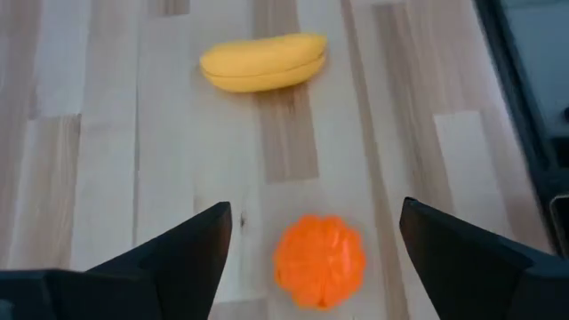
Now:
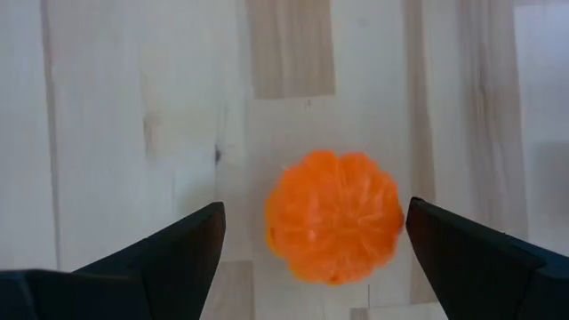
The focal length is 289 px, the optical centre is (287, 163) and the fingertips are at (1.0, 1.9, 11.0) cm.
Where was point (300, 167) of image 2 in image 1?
[295, 226]
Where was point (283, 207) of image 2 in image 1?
[284, 253]
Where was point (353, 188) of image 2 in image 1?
[326, 237]
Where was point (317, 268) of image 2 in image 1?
[308, 293]
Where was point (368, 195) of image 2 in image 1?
[336, 241]
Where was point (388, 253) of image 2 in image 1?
[357, 283]
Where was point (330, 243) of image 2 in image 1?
[315, 274]
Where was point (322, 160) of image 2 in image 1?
[307, 221]
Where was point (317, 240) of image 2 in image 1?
[307, 272]
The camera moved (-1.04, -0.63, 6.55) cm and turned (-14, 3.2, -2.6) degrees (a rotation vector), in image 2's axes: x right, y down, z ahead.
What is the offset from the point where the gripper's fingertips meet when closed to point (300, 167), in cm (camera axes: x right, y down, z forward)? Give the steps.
Match in image 1: (295, 226)
Lens distortion: small
Corrected for the turn = (295, 226) rotated by (14, -3.2, 2.6) degrees = (278, 154)
Shift in x = 278 - 300 = -22 px
Pixels from centre = 278 - 287 = -9 px
Depth = (focal length · move right - pixels from centre · move ahead) / shift = (289 · (-1.04) - (-9) · 6.55) / (-22) = (-300.56 - (-58.95)) / (-22) = -241.61 / (-22) = 11.0 cm
Right of the camera = (x - centre x) · depth / focal length = (300 - 287) · 11.0 / 289 = 0.5 cm
Down from the camera = (y - centre y) · depth / focal length = (167 - 163) · 11.0 / 289 = 0.2 cm
Offset = (right, down, depth) - fingertips = (0.5, 0.2, 11.0) - (1.0, 1.9, 11.0) = (-0.5, -1.7, 0.0) cm
Is that point where the fingertips would close? maybe
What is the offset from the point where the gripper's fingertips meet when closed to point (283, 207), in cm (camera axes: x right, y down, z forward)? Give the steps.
Match in image 1: (284, 253)
Lens distortion: small
Corrected for the turn = (284, 253) rotated by (14, -3.2, 2.6) degrees = (266, 179)
Shift in y = 179 - 207 = -28 px
Pixels from centre = 179 - 163 = 16 px
Depth = (focal length · move down - pixels from centre · move ahead) / shift = (289 · (-0.63) - 16 · 6.55) / (-28) = (-182.07 - 104.8) / (-28) = -286.87 / (-28) = 10.2 cm
Right of the camera = (x - centre x) · depth / focal length = (283 - 287) · 10.2 / 289 = -0.1 cm
Down from the camera = (y - centre y) · depth / focal length = (207 - 163) · 10.2 / 289 = 1.6 cm
Offset = (right, down, depth) - fingertips = (-0.1, 1.6, 10.2) - (1.0, 1.9, 11.0) = (-1.1, -0.3, -0.8) cm
Is that point where the fingertips would close? yes
